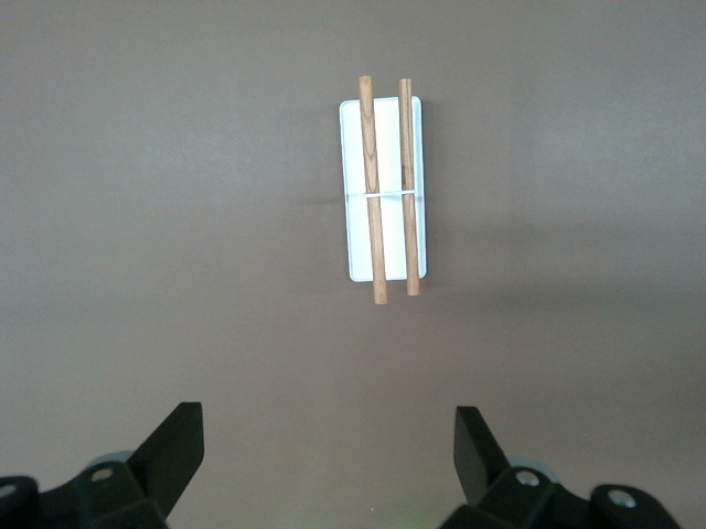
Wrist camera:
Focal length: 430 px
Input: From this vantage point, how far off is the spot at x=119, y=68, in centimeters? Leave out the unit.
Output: 56.5
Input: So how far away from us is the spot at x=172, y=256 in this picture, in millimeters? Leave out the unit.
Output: 609
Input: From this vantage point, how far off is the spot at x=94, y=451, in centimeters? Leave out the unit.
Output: 67.2
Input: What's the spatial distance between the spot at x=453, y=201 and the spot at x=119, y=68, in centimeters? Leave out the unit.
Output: 48.1
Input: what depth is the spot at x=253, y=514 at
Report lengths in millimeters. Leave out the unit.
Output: 684
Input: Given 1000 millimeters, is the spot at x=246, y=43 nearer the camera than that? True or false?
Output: true
